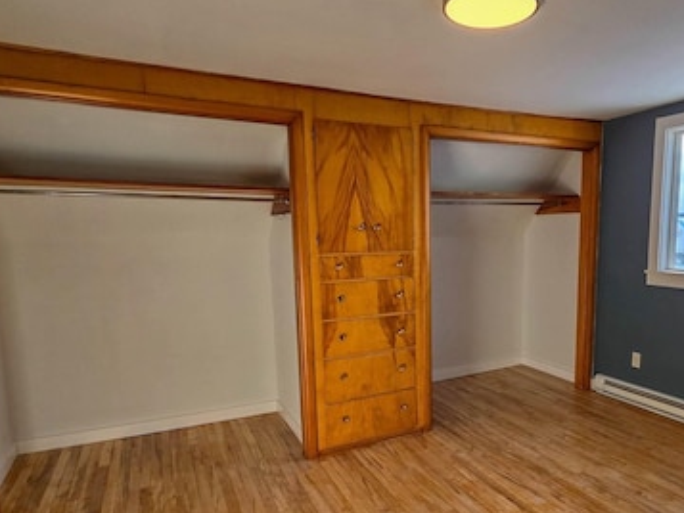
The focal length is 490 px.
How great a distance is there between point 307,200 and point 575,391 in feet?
8.69

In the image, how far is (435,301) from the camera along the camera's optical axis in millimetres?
4256

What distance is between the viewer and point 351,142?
9.74 ft

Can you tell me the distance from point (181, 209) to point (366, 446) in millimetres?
1896

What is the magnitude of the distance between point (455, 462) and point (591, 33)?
7.51ft

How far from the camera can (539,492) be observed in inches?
89.3

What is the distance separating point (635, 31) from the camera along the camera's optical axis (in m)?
1.90

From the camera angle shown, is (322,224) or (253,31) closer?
(253,31)

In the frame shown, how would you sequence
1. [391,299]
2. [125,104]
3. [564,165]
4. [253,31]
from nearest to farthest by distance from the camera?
[253,31] → [125,104] → [391,299] → [564,165]

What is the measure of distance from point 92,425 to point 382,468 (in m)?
1.93

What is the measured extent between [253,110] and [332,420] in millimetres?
1809

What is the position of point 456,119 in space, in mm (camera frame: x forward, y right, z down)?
(3160, 774, -870)

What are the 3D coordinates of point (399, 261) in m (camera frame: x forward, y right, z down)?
(3.10, 0.40, 0.04)

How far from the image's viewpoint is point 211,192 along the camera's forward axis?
3.15 metres

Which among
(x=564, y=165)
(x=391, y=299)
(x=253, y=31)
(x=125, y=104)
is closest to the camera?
(x=253, y=31)

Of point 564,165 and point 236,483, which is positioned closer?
point 236,483

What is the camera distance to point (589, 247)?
143 inches

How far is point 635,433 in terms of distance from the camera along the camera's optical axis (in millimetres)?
2789

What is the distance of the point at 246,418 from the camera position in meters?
3.68

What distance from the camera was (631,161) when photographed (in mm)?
3348

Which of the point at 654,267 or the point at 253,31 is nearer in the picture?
the point at 253,31

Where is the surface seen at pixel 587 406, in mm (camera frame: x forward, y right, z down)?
(3317, 1855, 1137)

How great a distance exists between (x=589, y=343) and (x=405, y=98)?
241 centimetres
